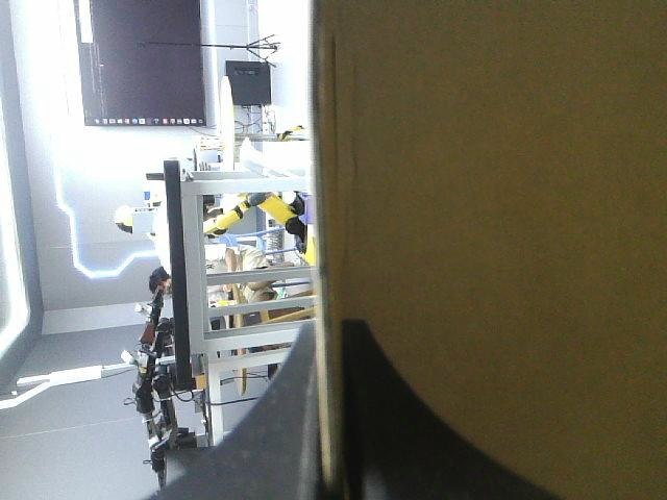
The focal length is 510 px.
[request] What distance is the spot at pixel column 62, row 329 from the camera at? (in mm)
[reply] The depth is 5077 mm.
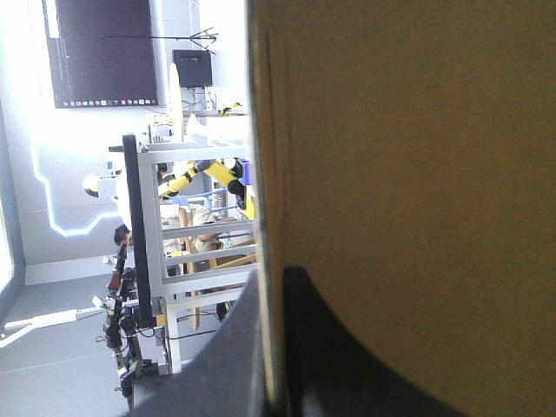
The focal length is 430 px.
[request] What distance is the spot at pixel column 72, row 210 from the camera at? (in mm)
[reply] The depth is 4969 mm.
